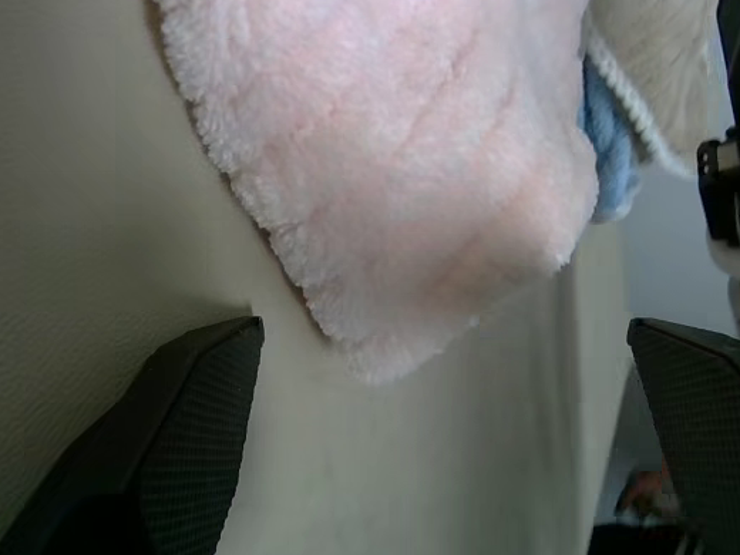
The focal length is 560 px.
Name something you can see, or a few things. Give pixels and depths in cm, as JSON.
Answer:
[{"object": "towel", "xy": [389, 133], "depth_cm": 9.1}]

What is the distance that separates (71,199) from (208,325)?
28 millimetres

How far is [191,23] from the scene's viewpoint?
0.259 feet

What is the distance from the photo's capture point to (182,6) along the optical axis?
79 millimetres

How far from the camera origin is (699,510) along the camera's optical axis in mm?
76

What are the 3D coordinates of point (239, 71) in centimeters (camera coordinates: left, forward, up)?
(1.9, 8.2, 3.0)

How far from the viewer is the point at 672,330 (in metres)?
0.09

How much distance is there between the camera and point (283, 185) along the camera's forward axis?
0.09 m

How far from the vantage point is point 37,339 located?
7.2 centimetres

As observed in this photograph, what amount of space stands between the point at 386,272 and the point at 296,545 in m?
0.06

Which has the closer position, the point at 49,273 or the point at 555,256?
the point at 49,273

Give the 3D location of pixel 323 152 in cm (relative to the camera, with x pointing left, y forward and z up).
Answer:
(0.7, 9.1, 2.0)

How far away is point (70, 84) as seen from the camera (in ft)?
0.25

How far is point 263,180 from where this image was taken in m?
0.09

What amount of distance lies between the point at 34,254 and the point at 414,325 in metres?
0.07

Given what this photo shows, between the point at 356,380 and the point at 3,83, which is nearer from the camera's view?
the point at 3,83
